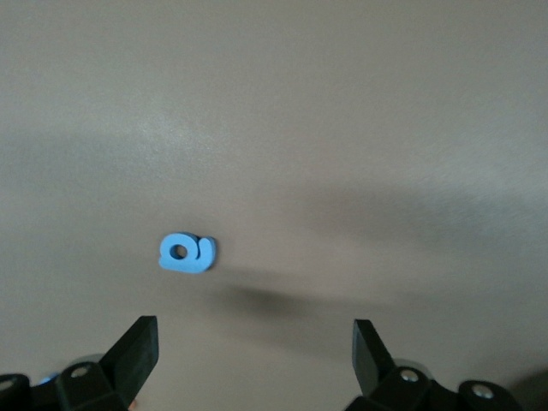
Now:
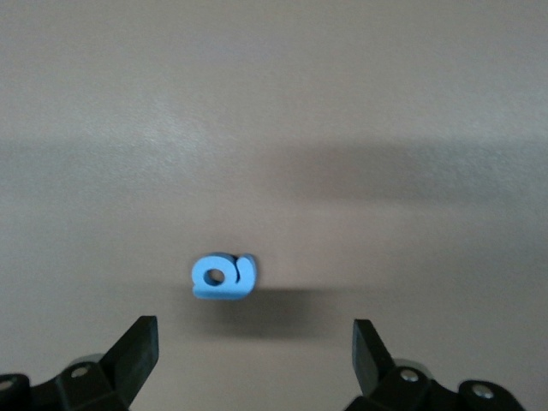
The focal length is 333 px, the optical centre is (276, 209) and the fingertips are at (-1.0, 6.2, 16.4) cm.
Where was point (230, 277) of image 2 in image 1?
[191, 254]
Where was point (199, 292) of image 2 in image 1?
[164, 263]
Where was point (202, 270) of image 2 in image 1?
[169, 245]
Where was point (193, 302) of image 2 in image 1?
[158, 271]
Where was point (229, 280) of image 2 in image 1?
[190, 256]
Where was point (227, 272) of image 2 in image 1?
[190, 249]
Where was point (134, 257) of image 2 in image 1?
[114, 227]
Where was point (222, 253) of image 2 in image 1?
[188, 232]
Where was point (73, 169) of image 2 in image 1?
[74, 147]
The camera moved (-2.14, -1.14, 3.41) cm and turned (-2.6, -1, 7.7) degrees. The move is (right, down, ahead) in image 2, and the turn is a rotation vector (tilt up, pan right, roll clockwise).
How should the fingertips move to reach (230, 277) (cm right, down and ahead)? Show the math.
Match in image 1: (191, 254)
Lens distortion: small
Without the rotation = (191, 254) rotated by (2.6, 1, -7.7) degrees = (203, 249)
Parallax in y = 249 - 277 = -28 px
Pixels from centre = 249 - 209 = 40 px
Depth = (focal length * move down - pixels from centre * move ahead) / parallax = (333 * (-1.14) - 40 * 3.41) / (-28) = (-379.62 - 136.4) / (-28) = -516.02 / (-28) = 18.4 cm
Right of the camera = (x - centre x) * depth / focal length = (230 - 276) * 18.4 / 333 = -2.5 cm
Down from the camera = (y - centre y) * depth / focal length = (277 - 209) * 18.4 / 333 = 3.8 cm
From the fingertips = (right, down, depth) - fingertips = (-2.5, 3.8, 18.4) - (-1.0, 6.2, 16.4) = (-1.5, -2.4, 2.0) cm
Is that point where the fingertips would close? no
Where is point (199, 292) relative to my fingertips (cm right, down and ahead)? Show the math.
Match in image 1: (164, 263)
Lens distortion: small
Without the rotation = (164, 263) rotated by (2.6, 1, -7.7) degrees = (178, 261)
Parallax in y = 261 - 292 = -31 px
Pixels from centre = 261 - 209 = 52 px
Depth = (focal length * move down - pixels from centre * move ahead) / parallax = (333 * (-1.14) - 52 * 3.41) / (-31) = (-379.62 - 177.32) / (-31) = -556.94 / (-31) = 18.0 cm
Right of the camera = (x - centre x) * depth / focal length = (199 - 276) * 18.0 / 333 = -4.2 cm
Down from the camera = (y - centre y) * depth / focal length = (292 - 209) * 18.0 / 333 = 4.5 cm
From the fingertips = (right, down, depth) - fingertips = (-4.2, 4.5, 18.0) - (-1.0, 6.2, 16.4) = (-3.2, -1.7, 1.6) cm
Is that point where the fingertips would close? no
